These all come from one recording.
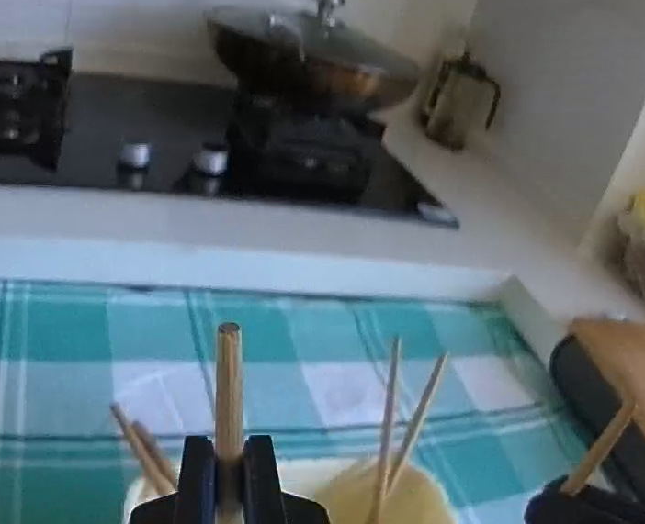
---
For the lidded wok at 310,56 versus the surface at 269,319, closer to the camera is the surface at 269,319.
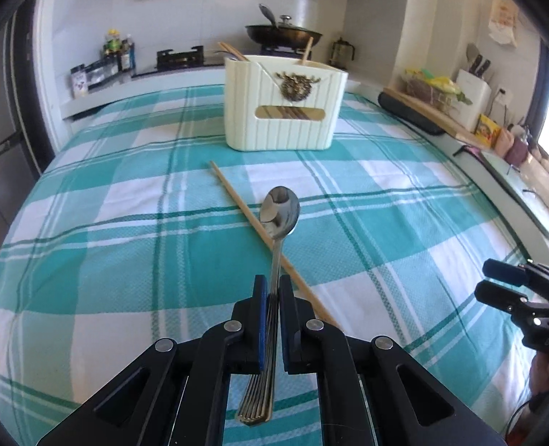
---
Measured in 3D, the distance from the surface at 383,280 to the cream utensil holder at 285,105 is 9.0 inches.
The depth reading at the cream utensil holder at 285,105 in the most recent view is 9.9 inches.
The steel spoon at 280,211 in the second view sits 5.9 inches from the camera.
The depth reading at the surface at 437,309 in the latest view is 6.0 inches.
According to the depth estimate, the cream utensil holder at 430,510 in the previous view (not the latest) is 10.6 inches from the camera.
